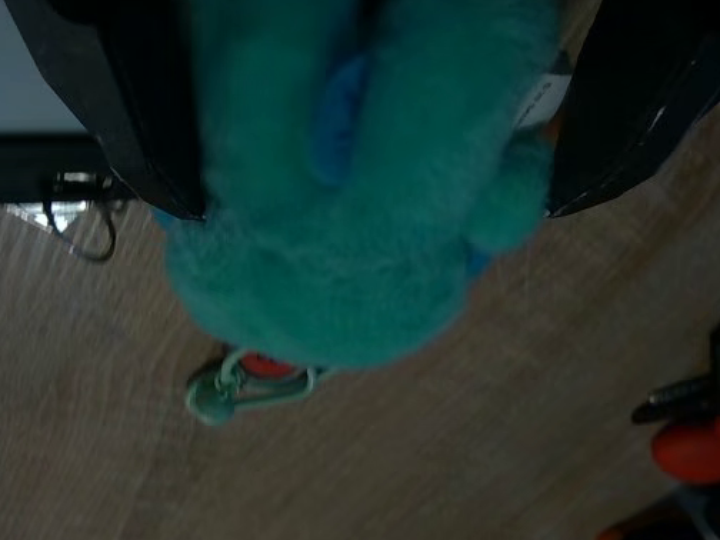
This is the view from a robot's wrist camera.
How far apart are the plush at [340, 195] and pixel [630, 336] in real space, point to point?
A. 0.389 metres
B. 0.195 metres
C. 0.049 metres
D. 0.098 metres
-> B
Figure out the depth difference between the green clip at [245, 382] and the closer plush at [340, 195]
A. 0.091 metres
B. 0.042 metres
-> A
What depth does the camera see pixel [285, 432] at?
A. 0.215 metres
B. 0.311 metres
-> A
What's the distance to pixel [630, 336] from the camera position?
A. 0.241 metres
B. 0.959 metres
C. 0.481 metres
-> A
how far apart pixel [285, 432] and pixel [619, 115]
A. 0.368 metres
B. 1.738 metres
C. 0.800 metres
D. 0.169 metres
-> D
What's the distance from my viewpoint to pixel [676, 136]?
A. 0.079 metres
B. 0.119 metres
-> A
